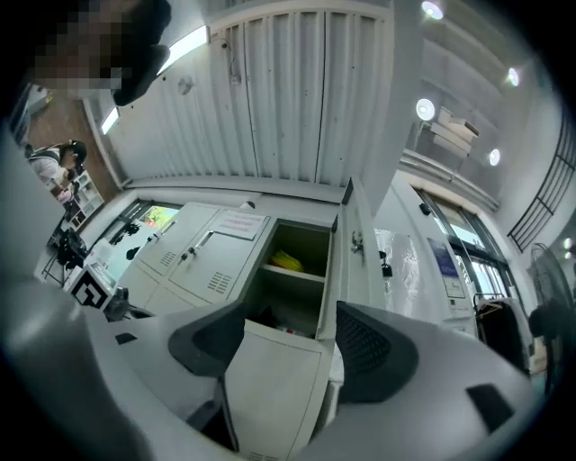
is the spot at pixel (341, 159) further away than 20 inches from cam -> yes
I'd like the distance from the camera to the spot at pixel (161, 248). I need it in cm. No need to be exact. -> 50 centimetres
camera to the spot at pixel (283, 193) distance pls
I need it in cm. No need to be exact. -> 155 centimetres
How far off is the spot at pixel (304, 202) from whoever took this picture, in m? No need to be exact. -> 1.50 metres
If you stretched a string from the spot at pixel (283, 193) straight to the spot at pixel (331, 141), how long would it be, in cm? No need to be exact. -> 76 centimetres
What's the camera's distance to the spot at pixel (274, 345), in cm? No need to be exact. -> 29 centimetres
